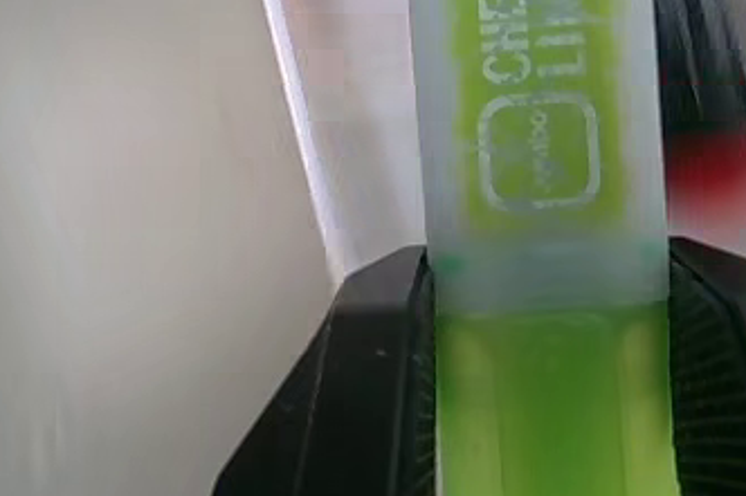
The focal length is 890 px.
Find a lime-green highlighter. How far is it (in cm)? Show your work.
Position in the image: (526, 216)
Edges: (422, 145), (661, 129)
Span in the image = sqrt((661 - 422)^2 + (145 - 129)^2) = 240 px
True span ≈ 2.3 cm
Depth = focal length * true span / span in the image = 890 * 2.3 / 240 = 8.5 cm
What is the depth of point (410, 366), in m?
0.07
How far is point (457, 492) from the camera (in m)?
0.09
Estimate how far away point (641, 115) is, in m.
0.08
